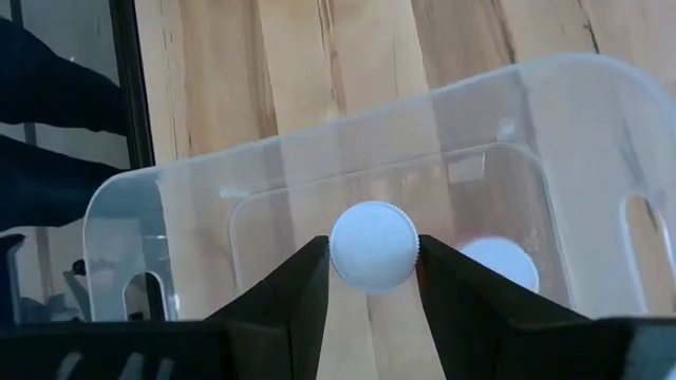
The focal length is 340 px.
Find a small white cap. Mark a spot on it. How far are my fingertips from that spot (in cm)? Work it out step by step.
Where the fingertips would meet: at (378, 249), depth ~ 10.9 cm
Small white cap: at (374, 235), depth ~ 9.9 cm
Forward = object depth - fingertip depth = 9.9 - 10.9 = -1.0 cm
Right of the fingertips ~ -0.2 cm
Down from the fingertips ~ -0.6 cm
Distance = sqrt(forward**2 + right**2 + down**2) = sqrt((-1.0)**2 + (-0.2)**2 + (-0.6)**2) = 1.2 cm
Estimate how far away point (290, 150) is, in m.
0.20
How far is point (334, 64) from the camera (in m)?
0.19
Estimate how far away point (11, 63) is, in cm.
62.8
